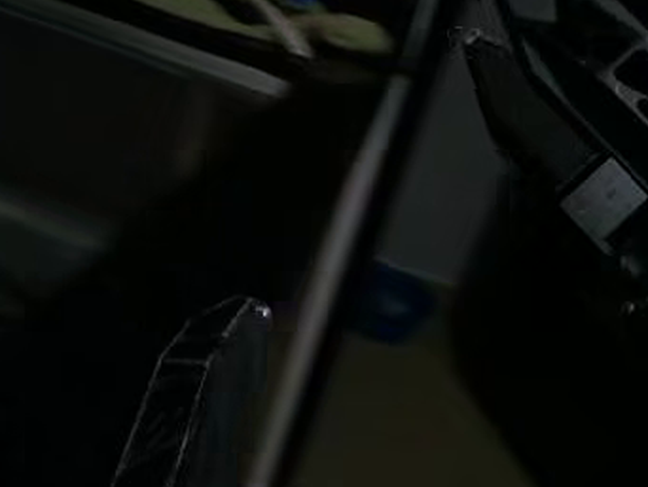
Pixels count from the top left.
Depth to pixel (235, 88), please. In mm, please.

~583 mm

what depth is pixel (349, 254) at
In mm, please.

~908 mm

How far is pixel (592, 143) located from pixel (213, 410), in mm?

~99 mm

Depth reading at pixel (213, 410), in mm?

~83 mm

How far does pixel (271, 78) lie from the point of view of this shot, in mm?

~584 mm

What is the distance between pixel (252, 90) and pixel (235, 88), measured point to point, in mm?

~13 mm

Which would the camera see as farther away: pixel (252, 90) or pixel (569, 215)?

Pixel (252, 90)

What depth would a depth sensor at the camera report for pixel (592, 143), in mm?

~148 mm

